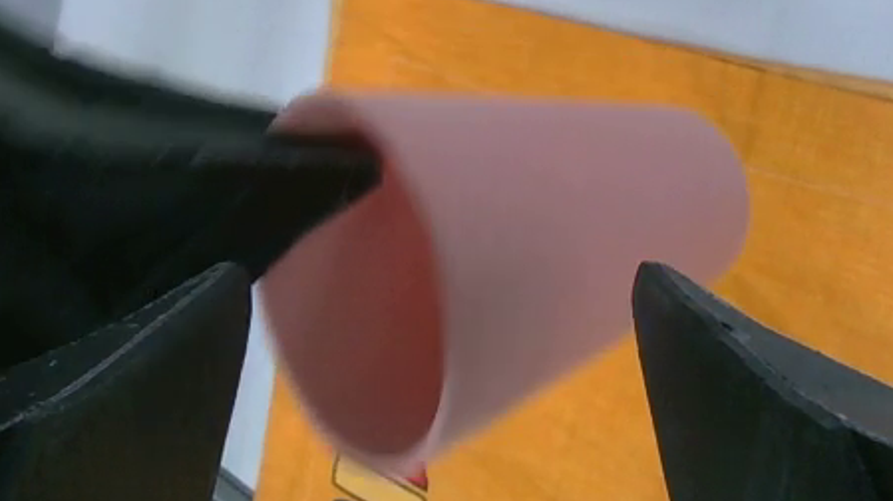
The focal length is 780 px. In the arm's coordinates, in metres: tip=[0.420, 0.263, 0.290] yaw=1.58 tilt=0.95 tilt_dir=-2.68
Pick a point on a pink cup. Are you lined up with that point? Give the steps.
Pink cup: pixel (470, 279)
Where the gripper would land, going straight down: (476, 260)
Gap right in the picture: about 0.000 m
Gap up in the picture: about -0.004 m
Picture right, in the arm's axes = (cos(yaw), sin(yaw)) = (cos(1.58), sin(1.58)) = (-0.009, 1.000)
Picture up, in the arm's axes = (-sin(yaw), cos(yaw)) = (-1.000, -0.009)
Move = gap right * picture right + gap up * picture up = 0.000 * (-0.009, 1.000) + (-0.004) * (-1.000, -0.009) = (0.004, 0.000) m
New position = tip + move = (0.420, 0.263) + (0.004, 0.000) = (0.424, 0.263) m
Length of the move = sqrt(0.004^2 + 0.000^2) = 0.004 m
Lined up (within 0.02 m)? 0.004 < 0.02, so yes
